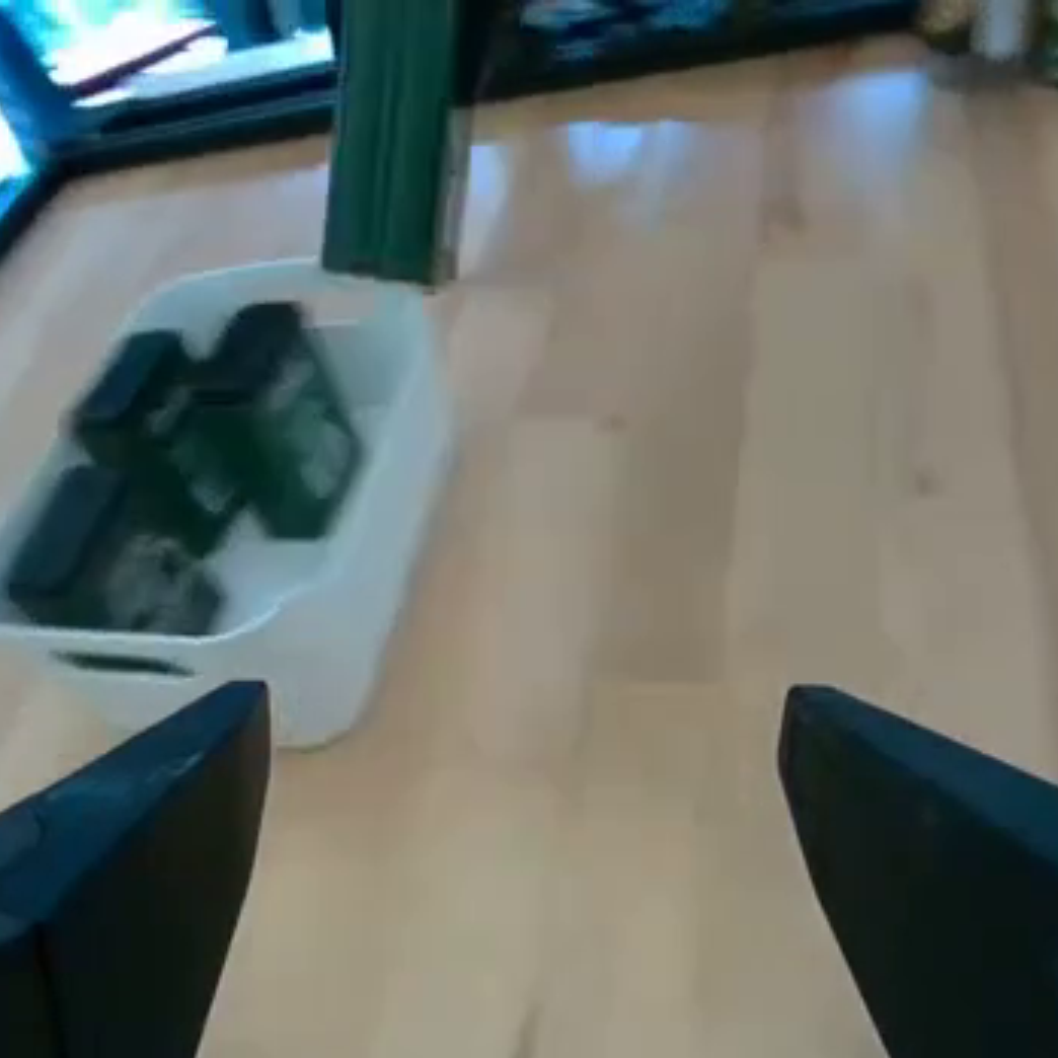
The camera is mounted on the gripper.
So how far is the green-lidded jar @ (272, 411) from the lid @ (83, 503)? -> 7.8 cm
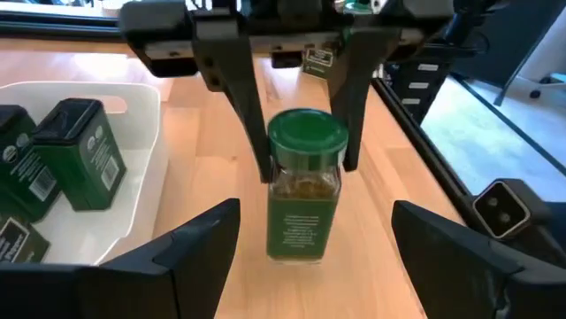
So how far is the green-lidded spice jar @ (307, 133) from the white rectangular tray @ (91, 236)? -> 21.1 cm
